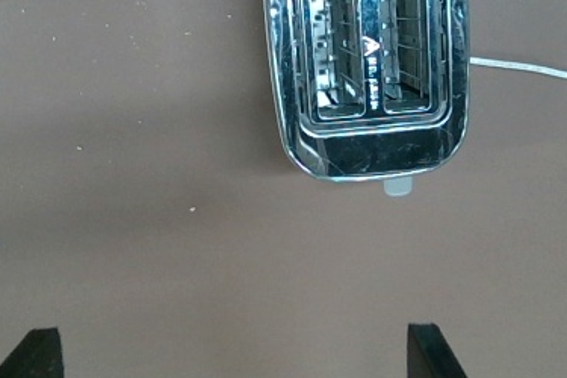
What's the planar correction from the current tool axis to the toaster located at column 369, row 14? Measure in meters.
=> 0.086 m to the right, 0.109 m up.
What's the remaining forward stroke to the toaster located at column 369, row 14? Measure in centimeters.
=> 29.7 cm.
